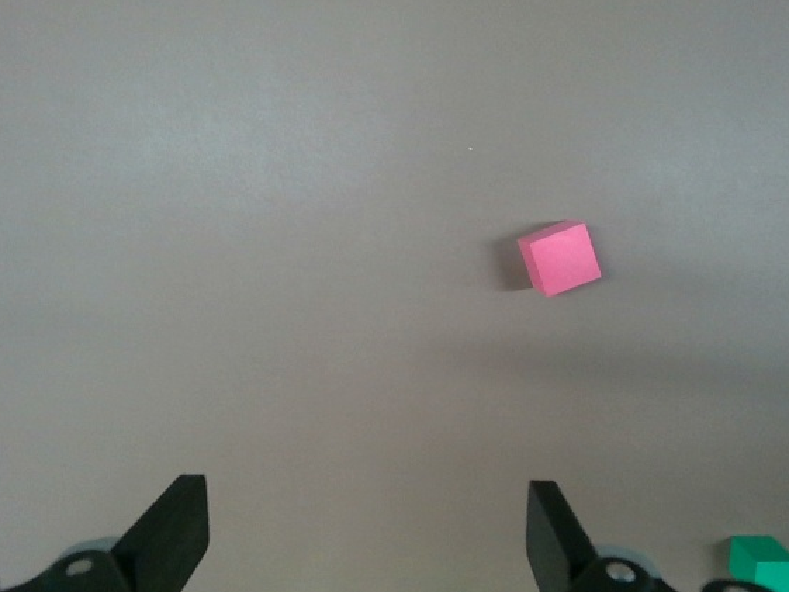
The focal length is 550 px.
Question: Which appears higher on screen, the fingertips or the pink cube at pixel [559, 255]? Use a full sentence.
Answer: The pink cube at pixel [559, 255] is higher in the camera image.

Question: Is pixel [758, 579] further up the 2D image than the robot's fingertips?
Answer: No.

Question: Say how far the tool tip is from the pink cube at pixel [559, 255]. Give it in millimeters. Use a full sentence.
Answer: The Euclidean distance from the gripper fingertips to the pink cube at pixel [559, 255] is 438 mm.

